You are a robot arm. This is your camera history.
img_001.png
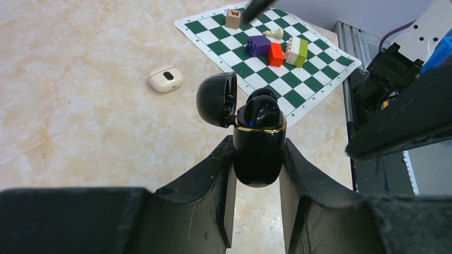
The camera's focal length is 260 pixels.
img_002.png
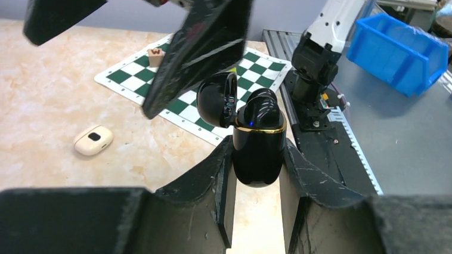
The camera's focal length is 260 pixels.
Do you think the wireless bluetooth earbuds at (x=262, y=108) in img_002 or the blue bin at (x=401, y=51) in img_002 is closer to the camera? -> I'd say the wireless bluetooth earbuds.
